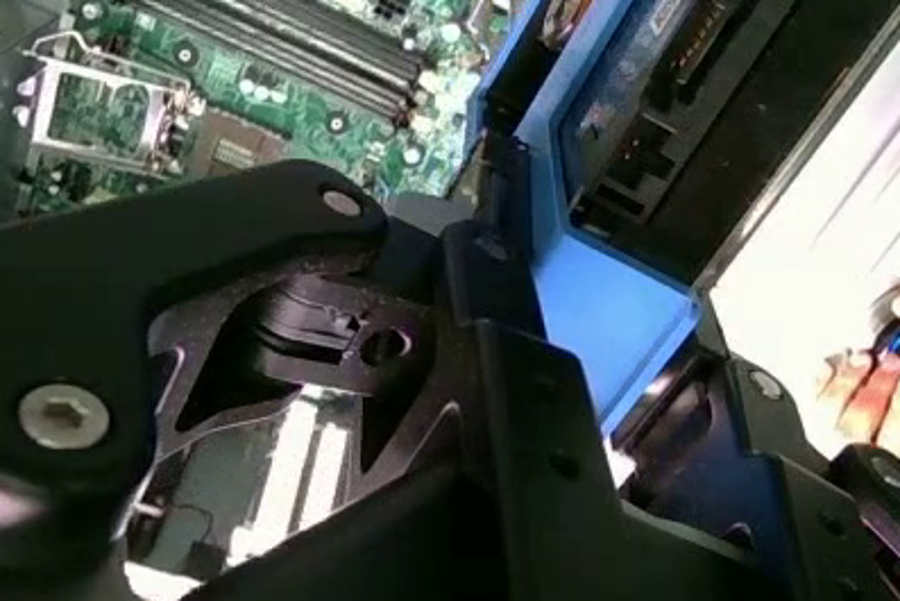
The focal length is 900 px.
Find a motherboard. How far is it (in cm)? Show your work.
Location: (216, 53)
Endpoints: (43, 39), (466, 20)
Apparent size = √((466 − 43)² + (39 − 20)²) = 423 px
Actual size ≈ 18.9 cm
Distance from the camera = focal length × actual size / apparent size = 900 × 18.9 / 423 = 40.2 cm
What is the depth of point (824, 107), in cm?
12.4
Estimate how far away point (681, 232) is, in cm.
13.4
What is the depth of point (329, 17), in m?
0.403
